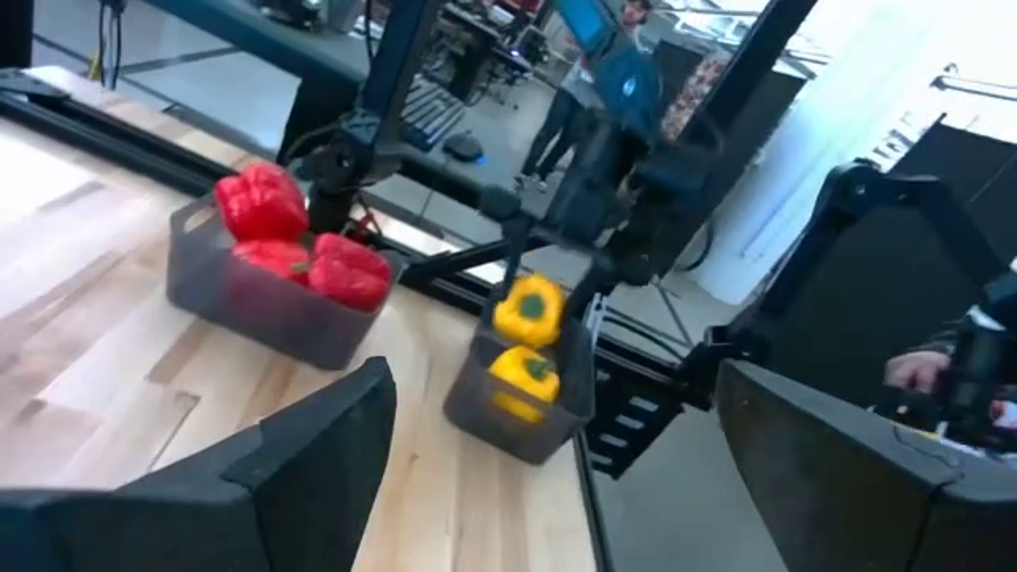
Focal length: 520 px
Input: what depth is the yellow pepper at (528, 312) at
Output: 0.559 m.
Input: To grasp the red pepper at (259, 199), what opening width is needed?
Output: 0.073 m.
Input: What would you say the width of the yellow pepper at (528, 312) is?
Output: 0.063 m.
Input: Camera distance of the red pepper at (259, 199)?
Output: 0.480 m.
